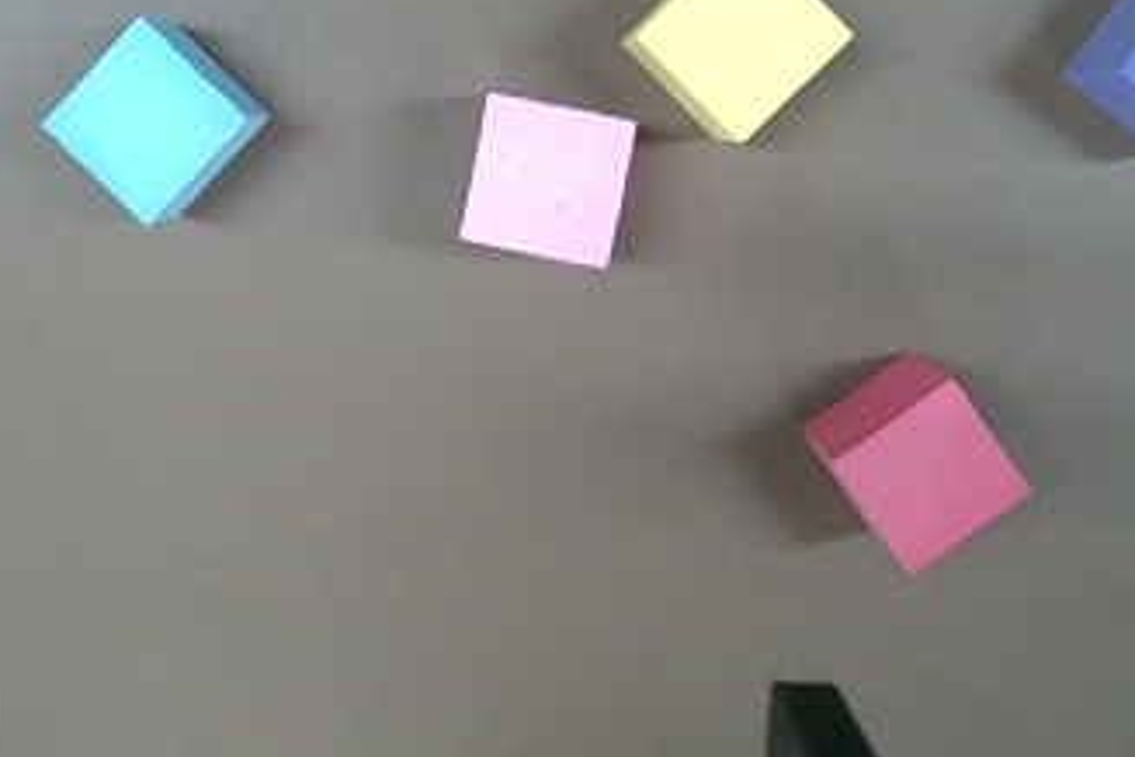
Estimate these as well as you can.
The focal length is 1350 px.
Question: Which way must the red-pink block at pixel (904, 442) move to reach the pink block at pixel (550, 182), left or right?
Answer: left

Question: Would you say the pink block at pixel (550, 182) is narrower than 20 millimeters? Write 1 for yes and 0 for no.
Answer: 0

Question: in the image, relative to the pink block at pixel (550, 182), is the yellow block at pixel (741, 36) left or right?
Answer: right

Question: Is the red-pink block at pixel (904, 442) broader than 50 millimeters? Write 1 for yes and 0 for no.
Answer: 1

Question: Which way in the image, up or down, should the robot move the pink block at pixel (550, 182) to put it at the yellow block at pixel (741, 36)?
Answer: up

